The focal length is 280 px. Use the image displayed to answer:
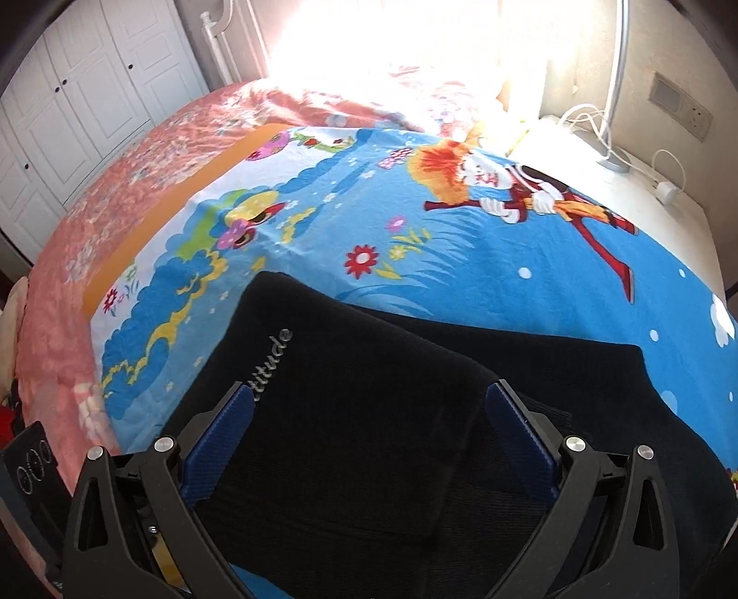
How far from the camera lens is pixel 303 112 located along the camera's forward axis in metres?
0.534

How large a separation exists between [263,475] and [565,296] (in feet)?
0.940

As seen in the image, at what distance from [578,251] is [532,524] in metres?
0.255

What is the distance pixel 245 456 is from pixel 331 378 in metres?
0.089

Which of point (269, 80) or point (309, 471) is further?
point (269, 80)

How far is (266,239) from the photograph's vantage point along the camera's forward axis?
314 mm

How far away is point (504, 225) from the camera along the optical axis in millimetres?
266

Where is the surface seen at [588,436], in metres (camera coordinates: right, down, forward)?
(0.149, 0.090, 0.138)

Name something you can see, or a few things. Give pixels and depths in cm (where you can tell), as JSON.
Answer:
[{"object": "cartoon-printed bedsheet", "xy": [461, 258], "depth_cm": 25.2}, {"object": "white wardrobe", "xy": [92, 106]}]

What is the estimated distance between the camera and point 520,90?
1.494 ft

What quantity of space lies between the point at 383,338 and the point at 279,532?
157mm

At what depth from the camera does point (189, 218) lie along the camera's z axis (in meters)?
0.375

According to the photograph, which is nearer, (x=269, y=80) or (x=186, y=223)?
(x=186, y=223)

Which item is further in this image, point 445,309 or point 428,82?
point 428,82

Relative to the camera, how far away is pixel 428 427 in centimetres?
16.2

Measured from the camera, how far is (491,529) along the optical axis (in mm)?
125

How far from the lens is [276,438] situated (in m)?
0.170

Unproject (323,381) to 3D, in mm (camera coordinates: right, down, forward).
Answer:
(-31, 48, 176)
